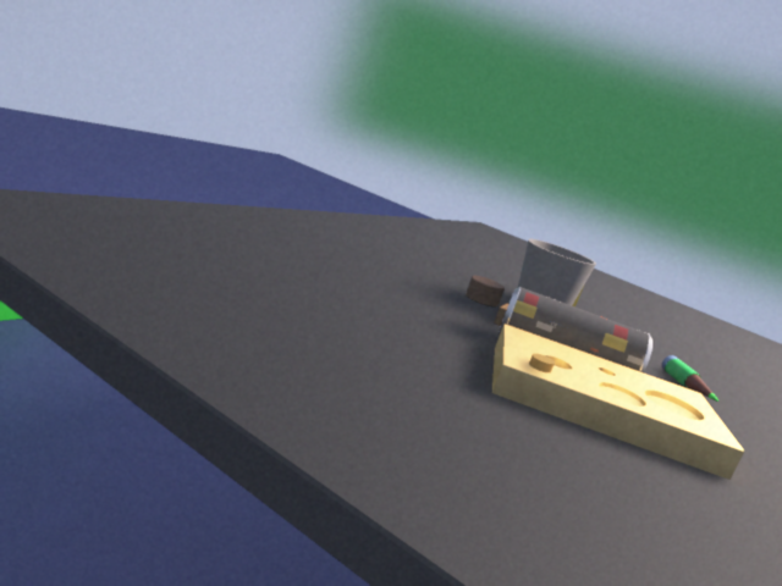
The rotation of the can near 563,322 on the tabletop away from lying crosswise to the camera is 14°.
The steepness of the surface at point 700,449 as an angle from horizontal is 90°.
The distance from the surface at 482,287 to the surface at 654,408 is 28.0 cm.
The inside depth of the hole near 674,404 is 0.5 cm.
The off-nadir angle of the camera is 75°.
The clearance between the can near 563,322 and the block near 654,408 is 0.6 cm.
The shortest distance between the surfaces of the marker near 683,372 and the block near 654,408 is 6.7 cm.
